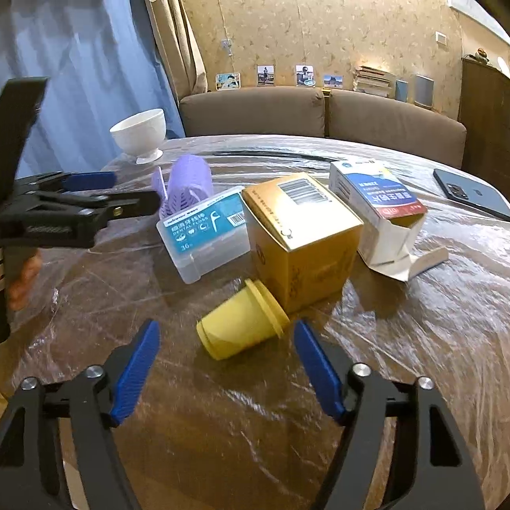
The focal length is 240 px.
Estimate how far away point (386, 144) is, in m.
1.04
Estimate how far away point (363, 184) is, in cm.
14.0
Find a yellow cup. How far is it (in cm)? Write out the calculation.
Position in the image: (242, 323)
Edges: (205, 349), (275, 299)
Size in the image = sqrt((275 - 205)**2 + (349 - 299)**2) = 86 px
True size ~ 4.2 cm
Depth = focal length * true size / size in the image = 240 * 4.2 / 86 = 11.7 cm
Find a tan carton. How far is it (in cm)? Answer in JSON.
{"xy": [301, 235], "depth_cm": 10.4}
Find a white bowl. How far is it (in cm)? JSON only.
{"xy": [140, 133], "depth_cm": 27.2}
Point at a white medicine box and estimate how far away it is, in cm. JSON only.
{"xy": [377, 206], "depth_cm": 12.5}
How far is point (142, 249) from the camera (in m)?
0.20
